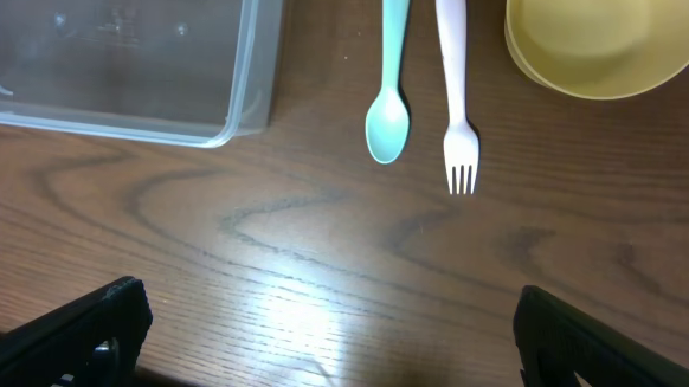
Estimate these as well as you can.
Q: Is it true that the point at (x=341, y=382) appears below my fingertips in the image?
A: Yes.
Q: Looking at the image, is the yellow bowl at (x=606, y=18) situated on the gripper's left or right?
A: That's right.
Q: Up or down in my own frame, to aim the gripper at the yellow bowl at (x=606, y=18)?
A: It's up.
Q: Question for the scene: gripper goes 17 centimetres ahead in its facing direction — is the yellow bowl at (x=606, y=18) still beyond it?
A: yes
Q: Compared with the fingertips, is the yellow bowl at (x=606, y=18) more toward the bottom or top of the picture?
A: The yellow bowl at (x=606, y=18) is nearer the top of the picture than the fingertips.
